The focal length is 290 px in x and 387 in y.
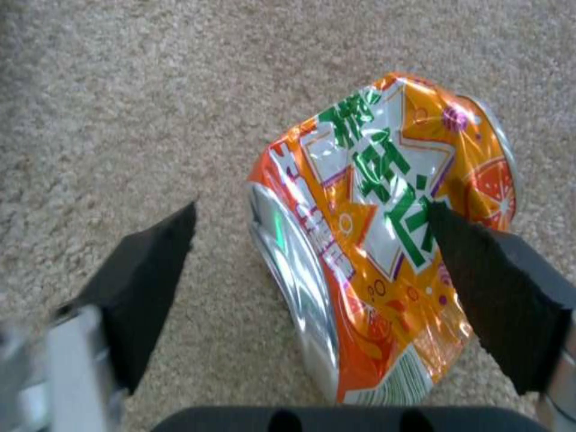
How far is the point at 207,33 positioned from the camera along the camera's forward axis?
0.583ft

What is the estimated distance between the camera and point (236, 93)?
6.58 inches

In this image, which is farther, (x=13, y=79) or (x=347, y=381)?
(x=13, y=79)

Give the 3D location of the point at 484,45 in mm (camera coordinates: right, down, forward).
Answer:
(127, -83, 185)

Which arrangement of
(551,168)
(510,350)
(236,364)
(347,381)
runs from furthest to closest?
(551,168)
(236,364)
(347,381)
(510,350)

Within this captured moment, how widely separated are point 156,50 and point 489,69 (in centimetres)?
20.6

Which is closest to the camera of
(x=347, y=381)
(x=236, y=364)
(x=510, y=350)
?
(x=510, y=350)

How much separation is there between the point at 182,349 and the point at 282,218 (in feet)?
0.215

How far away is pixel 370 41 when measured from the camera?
18.2 cm

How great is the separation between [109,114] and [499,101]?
228 millimetres

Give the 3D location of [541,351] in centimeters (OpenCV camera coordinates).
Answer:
(6.4, 2.6, 7.2)

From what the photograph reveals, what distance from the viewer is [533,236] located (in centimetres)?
15.1

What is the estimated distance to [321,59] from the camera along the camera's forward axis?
176 mm

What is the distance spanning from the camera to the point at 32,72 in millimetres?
165

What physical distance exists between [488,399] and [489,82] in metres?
0.137

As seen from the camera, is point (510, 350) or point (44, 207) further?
point (44, 207)

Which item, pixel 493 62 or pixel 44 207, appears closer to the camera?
pixel 44 207

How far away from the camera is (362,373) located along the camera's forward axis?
102mm

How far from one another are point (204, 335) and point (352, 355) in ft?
0.224

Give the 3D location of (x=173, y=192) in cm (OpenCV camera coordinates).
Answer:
(-6.0, -0.9, 15.0)

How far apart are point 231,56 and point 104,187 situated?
0.090 metres

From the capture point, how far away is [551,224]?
0.504 feet

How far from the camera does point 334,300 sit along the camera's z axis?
0.106 metres
